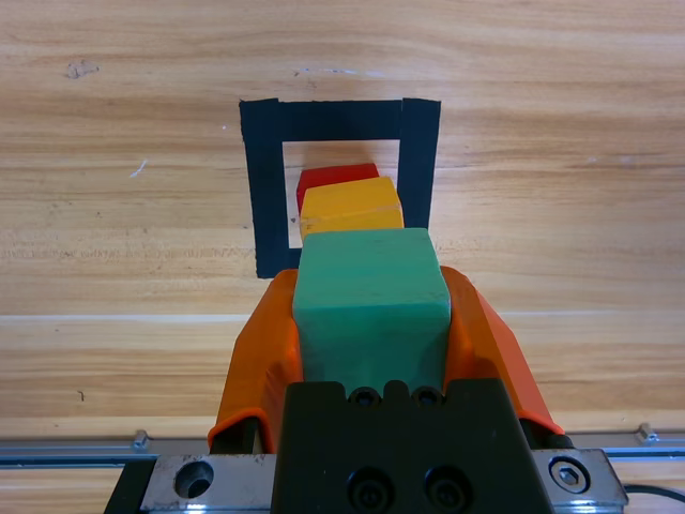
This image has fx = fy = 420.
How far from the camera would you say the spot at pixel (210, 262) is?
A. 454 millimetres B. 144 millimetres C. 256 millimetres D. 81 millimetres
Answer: C
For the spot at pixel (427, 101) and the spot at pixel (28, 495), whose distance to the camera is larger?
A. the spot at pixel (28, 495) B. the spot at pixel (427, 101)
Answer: A
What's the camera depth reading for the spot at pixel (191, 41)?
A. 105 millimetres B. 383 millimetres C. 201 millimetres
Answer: C
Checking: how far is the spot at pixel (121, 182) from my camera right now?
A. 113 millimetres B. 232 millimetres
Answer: B
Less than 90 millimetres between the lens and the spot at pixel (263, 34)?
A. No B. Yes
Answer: A
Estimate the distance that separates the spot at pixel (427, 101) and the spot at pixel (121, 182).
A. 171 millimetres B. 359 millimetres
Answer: A
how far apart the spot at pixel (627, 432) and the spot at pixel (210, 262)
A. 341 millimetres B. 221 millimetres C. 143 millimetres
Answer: A
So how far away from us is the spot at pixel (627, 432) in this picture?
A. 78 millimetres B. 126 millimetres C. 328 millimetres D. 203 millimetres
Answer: C
